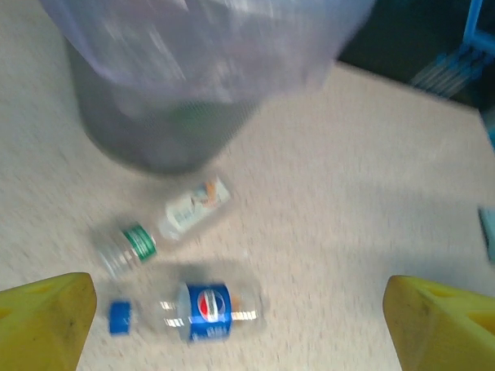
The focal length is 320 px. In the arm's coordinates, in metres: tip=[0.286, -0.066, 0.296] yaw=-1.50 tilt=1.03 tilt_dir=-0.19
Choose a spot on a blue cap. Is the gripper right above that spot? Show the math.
Blue cap: at (120, 317)
Going straight down, the gripper lands at: (132, 330)
Offset right in the image ~ -0.017 m
Offset up in the image ~ 0.008 m
Image right, in the arm's axes = (cos(yaw), sin(yaw)) = (cos(-1.50), sin(-1.50)) = (0.071, -0.997)
Image up, in the arm's axes = (-sin(yaw), cos(yaw)) = (0.997, 0.071)
Move = offset right * image right + offset up * image up = -0.017 * (0.071, -0.997) + 0.008 * (0.997, 0.071) = (0.007, 0.018) m
New position = tip + move = (0.286, -0.066) + (0.007, 0.018) = (0.293, -0.048) m
Length of the move = sqrt(0.007**2 + 0.018**2) = 0.019 m
Lined up (within 0.02 m)? 0.019 < 0.02, so yes
